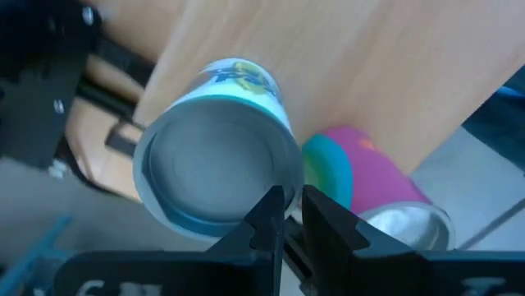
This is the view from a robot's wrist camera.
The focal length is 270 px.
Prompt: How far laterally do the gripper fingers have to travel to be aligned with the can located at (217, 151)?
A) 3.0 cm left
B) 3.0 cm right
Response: A) 3.0 cm left

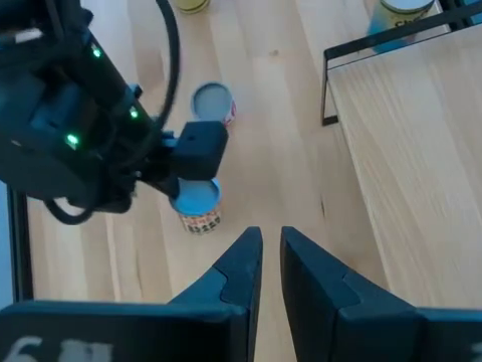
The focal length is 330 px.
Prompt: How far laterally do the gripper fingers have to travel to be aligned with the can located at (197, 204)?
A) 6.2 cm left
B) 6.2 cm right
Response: A) 6.2 cm left

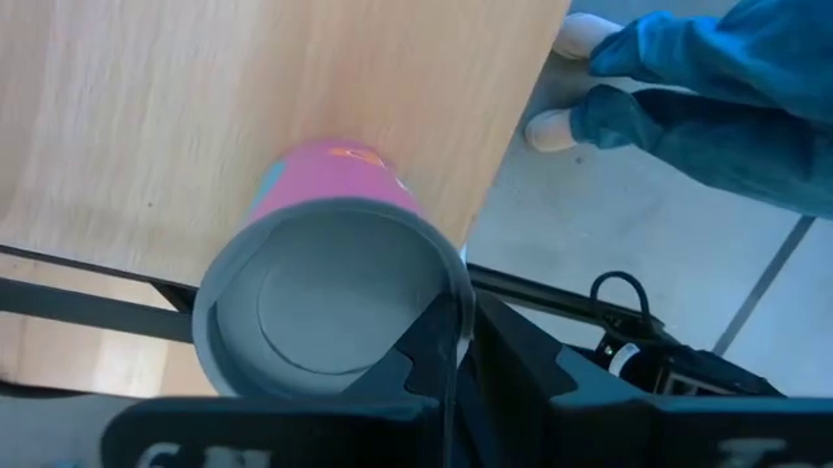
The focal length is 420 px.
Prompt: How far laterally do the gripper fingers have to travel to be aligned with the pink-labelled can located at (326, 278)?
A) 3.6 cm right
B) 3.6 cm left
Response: B) 3.6 cm left

